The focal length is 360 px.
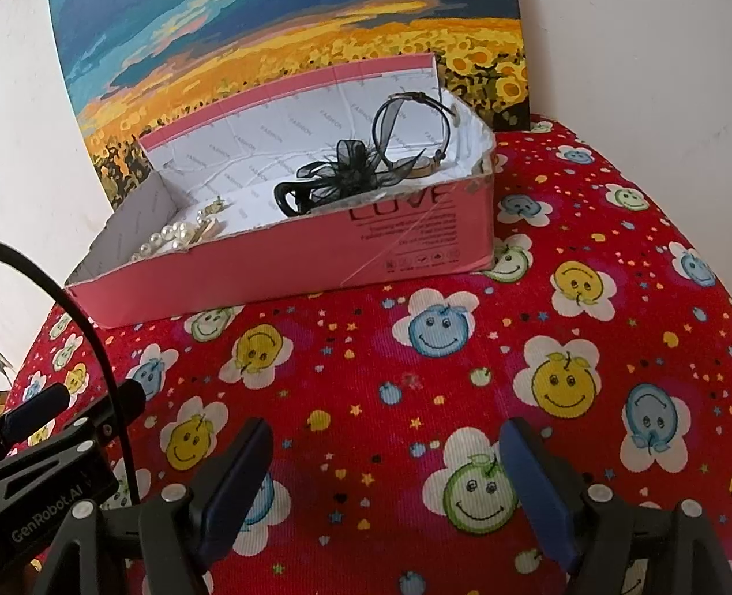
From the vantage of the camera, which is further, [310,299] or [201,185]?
[201,185]

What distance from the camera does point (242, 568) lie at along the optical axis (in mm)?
93

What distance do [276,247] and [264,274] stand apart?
21 mm

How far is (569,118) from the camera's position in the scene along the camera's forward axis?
0.33 metres

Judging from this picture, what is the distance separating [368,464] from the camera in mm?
116

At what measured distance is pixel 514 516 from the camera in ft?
0.30

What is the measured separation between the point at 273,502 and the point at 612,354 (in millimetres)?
148

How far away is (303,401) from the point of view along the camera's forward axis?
141 millimetres

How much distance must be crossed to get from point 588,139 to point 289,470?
17.72 inches

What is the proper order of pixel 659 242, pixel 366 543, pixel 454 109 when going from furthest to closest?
pixel 454 109 → pixel 659 242 → pixel 366 543

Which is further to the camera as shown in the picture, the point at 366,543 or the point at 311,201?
the point at 311,201

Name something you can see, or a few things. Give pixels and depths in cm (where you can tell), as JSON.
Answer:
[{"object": "watch", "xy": [424, 164], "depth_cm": 24.7}, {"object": "pearls", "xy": [176, 236]}, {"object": "box", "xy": [326, 268], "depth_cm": 17.0}]

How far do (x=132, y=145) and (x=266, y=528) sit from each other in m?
0.41

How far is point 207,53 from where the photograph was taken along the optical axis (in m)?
0.26

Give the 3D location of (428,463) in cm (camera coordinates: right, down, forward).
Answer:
(2.1, 5.7, 11.2)

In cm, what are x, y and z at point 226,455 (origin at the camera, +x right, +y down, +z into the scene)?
(-3.9, 4.2, 8.5)

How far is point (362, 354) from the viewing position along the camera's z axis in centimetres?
15.2

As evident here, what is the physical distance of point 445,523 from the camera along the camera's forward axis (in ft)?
0.31
